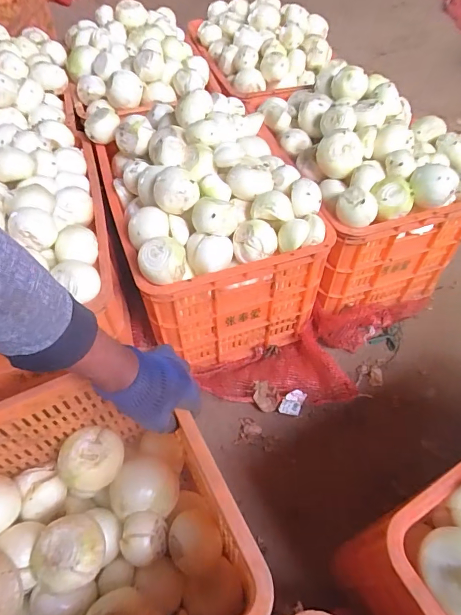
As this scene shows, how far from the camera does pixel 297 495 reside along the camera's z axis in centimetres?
75.0

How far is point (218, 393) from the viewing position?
851 mm

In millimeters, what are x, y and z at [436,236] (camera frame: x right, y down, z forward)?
(422, -144, 824)

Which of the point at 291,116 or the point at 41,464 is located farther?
the point at 291,116

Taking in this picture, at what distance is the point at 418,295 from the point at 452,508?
0.649 metres

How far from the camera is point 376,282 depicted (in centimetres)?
88.9

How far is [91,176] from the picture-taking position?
0.844m

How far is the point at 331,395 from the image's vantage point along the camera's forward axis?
0.846 meters

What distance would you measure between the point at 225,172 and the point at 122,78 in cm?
44.6

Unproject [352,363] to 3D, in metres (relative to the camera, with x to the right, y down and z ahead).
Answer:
(0.268, 0.124, 0.888)

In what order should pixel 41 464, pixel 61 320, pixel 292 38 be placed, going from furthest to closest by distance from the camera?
pixel 292 38, pixel 41 464, pixel 61 320

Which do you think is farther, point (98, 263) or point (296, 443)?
point (296, 443)

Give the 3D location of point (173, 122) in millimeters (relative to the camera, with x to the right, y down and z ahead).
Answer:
(-115, -375, 828)

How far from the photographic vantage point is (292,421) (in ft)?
2.717

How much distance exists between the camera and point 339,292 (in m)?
0.867

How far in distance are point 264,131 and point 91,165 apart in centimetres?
39.6

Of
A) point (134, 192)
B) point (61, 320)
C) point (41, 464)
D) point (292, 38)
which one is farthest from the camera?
point (292, 38)

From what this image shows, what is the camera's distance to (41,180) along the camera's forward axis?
0.761 metres

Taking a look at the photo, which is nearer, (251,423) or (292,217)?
(292,217)

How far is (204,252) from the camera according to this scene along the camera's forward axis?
0.690 metres

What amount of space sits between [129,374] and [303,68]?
40.12 inches

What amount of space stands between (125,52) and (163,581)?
46.92 inches

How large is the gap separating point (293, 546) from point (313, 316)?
450 mm
